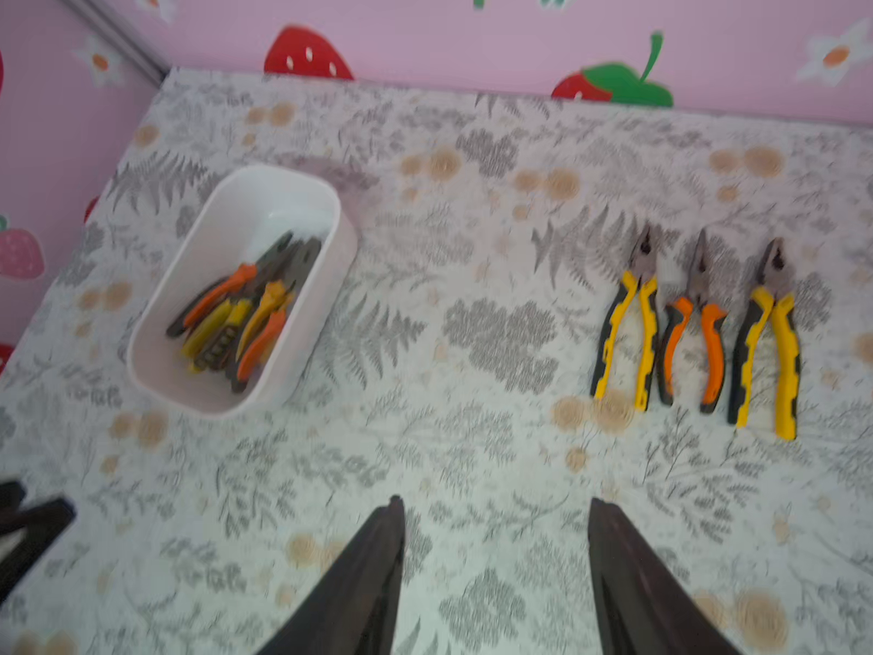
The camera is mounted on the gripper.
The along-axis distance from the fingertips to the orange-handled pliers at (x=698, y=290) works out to 27.7 centimetres.
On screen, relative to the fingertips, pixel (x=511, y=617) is lower.
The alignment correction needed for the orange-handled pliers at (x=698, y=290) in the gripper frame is 20.0 centimetres right and 4.9 centimetres down.
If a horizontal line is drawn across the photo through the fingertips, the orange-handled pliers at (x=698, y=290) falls above it.
